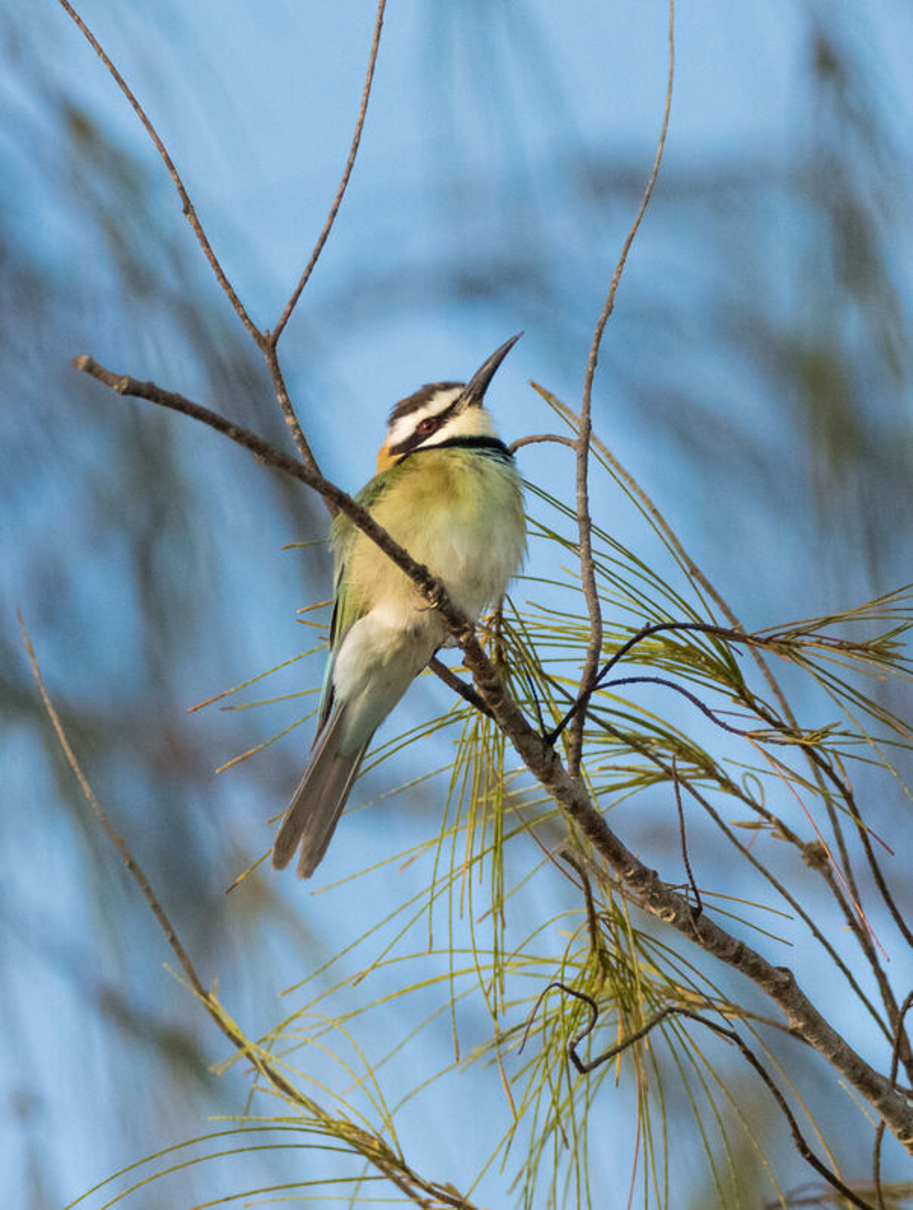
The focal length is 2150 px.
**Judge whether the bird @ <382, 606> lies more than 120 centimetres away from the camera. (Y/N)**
N.

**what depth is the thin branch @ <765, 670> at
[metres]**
I'd say 0.641 metres.

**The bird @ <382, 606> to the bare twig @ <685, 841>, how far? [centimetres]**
Roughly 25.0 centimetres.

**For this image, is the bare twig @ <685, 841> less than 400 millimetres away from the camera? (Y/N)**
N.

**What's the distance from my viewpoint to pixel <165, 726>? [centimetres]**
About 70.6 centimetres from the camera.

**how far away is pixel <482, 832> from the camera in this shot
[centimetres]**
That's 64.5 centimetres.

